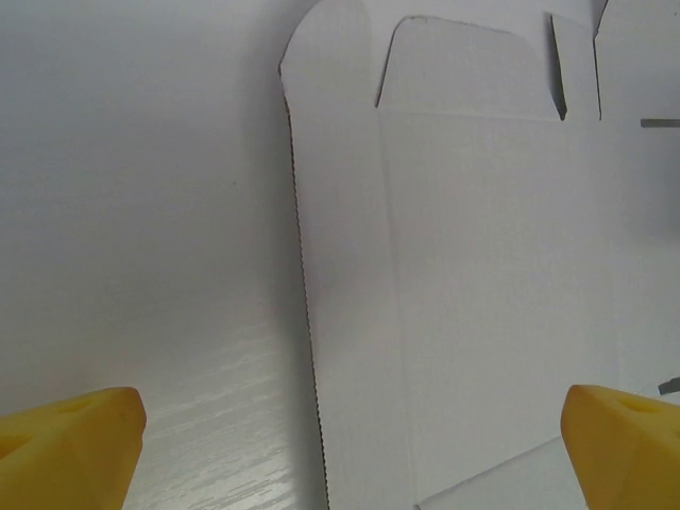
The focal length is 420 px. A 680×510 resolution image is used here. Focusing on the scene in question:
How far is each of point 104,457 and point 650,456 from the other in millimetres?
98

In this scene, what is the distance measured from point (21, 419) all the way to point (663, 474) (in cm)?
11.0

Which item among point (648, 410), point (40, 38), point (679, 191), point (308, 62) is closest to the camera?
point (648, 410)

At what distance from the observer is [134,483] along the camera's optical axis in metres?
0.111

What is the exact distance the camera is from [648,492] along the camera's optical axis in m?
0.068

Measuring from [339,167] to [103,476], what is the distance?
0.105 meters

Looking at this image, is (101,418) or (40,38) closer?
(101,418)

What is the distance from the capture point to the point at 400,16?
15.4 centimetres

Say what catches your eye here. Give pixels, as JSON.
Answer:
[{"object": "paper box", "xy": [478, 266]}]

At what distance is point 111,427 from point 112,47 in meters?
0.098

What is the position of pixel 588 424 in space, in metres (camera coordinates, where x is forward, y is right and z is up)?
(0.083, 0.051, -0.034)

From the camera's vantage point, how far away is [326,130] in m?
0.137

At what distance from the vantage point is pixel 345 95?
141 millimetres

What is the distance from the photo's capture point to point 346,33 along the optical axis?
0.142 metres

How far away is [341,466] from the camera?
137mm

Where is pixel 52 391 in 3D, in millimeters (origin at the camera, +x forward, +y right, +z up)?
(104, -72, -35)

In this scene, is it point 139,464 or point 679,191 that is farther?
point 679,191

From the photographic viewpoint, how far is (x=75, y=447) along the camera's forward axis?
0.240ft
